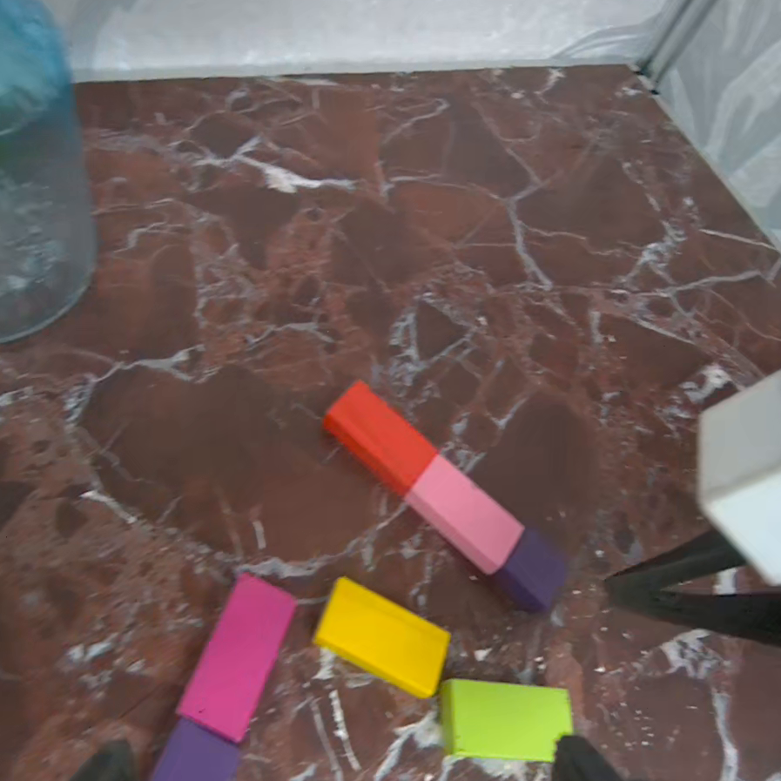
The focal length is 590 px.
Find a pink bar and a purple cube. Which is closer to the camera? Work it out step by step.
Pink bar: at (223, 691), depth ≈ 24.4 cm
Purple cube: at (531, 575), depth ≈ 30.5 cm
Compare the depths: 24.4 < 30.5
Answer: pink bar
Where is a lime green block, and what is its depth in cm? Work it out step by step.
Location: (501, 720)
Edges: (441, 716), (572, 725)
Size in pixels = √((572 - 441)² + (725 - 716)²) = 131 px
Real size ≈ 6.4 cm
Distance from the camera = focal length · real size / size in pixels = 590 · 6.4 / 131 = 28.8 cm
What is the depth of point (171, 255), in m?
0.354
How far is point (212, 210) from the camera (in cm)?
37.9
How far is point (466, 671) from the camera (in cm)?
29.0
